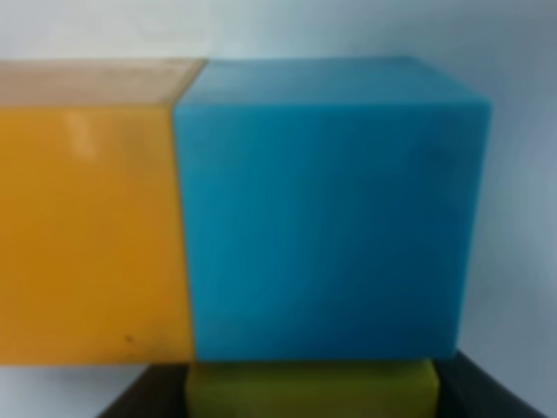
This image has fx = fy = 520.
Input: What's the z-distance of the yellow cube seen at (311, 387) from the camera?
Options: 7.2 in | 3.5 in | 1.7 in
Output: 3.5 in
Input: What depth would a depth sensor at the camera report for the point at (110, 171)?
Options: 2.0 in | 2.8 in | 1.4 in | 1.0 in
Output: 2.8 in
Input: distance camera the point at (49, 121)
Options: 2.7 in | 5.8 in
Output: 2.7 in
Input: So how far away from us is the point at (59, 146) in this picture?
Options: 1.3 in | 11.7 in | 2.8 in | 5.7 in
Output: 2.8 in
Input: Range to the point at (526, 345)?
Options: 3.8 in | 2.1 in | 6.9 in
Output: 3.8 in
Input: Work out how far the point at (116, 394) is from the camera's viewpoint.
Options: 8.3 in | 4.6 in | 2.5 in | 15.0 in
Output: 4.6 in
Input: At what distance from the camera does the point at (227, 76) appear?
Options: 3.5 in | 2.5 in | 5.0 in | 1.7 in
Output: 3.5 in
